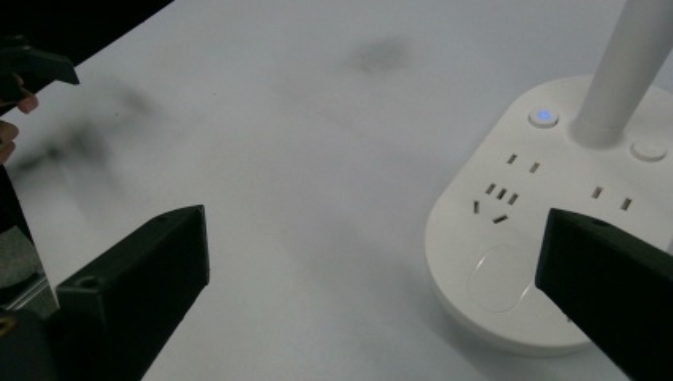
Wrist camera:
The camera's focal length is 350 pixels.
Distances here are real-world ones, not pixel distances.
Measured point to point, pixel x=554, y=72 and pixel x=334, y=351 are 0.252m apart.
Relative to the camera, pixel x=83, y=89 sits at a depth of 0.473m.
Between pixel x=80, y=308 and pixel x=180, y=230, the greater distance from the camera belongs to pixel x=180, y=230.
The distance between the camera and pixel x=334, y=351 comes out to 0.196m.
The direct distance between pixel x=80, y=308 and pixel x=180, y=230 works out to 0.025m.
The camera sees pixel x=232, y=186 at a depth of 0.291m.
